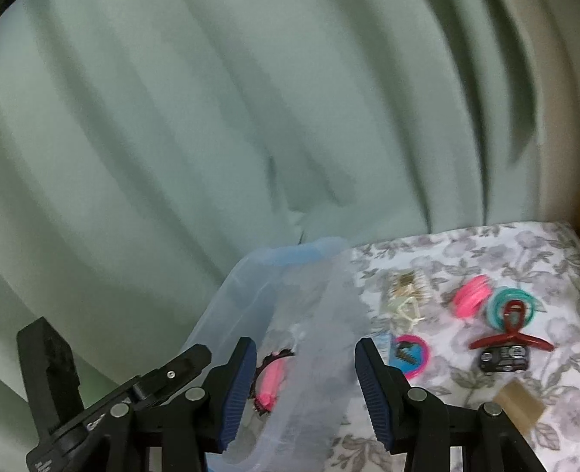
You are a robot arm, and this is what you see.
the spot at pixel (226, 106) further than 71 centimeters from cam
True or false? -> false
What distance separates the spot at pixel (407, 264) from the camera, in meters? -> around 0.457 meters
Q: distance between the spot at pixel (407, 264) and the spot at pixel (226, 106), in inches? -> around 17.4 inches
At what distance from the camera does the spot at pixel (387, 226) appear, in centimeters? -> around 50.0 centimeters
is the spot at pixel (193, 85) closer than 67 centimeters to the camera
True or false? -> true
